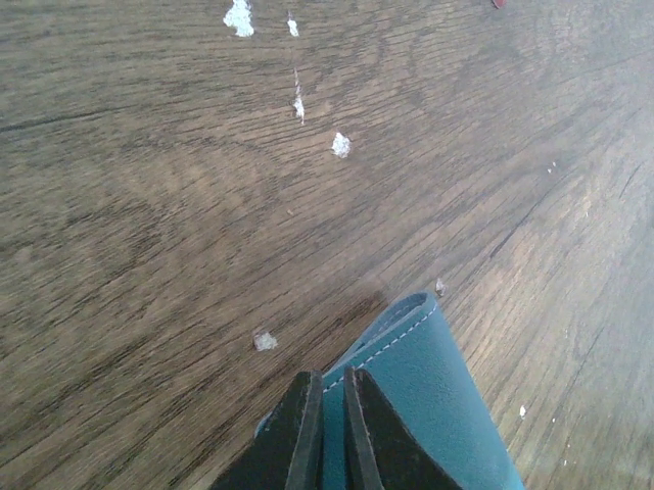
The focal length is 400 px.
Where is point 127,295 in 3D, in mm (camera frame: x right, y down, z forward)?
(-43, 10, 84)

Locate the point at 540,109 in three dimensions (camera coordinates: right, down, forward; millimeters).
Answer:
(115, -76, 218)

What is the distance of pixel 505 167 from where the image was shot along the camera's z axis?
0.190m

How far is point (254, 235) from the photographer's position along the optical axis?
0.104 m

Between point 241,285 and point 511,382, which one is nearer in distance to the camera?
point 241,285

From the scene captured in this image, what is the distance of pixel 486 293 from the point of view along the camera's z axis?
0.173 meters

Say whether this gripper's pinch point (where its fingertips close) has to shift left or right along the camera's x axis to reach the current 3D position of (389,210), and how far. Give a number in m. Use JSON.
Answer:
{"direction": "right", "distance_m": 0.019}

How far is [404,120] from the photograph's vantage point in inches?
5.71

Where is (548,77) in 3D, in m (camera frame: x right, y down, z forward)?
(0.125, -0.099, 0.228)

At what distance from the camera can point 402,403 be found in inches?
4.12

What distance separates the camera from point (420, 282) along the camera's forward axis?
145mm

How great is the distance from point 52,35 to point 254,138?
0.152 ft

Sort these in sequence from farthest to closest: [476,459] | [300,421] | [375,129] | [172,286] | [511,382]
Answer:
[511,382], [375,129], [476,459], [172,286], [300,421]

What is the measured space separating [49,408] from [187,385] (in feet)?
0.086

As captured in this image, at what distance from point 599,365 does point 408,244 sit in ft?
0.638

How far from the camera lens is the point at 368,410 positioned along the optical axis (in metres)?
0.071

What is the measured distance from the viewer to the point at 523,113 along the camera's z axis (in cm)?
20.6

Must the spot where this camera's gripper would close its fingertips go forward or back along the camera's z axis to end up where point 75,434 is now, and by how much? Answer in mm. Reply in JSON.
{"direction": "back", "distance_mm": 18}

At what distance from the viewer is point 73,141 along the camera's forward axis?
0.080 metres

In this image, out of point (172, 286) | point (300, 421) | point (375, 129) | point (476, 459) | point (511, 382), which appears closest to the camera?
point (300, 421)

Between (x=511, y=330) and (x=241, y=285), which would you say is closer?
(x=241, y=285)

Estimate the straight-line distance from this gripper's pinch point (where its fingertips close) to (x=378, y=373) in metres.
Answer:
0.014

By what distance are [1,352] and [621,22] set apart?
442mm

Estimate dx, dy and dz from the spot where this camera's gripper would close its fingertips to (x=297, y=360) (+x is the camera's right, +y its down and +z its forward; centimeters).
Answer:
(-1.0, -0.4, 1.5)

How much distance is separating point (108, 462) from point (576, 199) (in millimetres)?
266

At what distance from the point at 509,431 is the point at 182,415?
150 mm
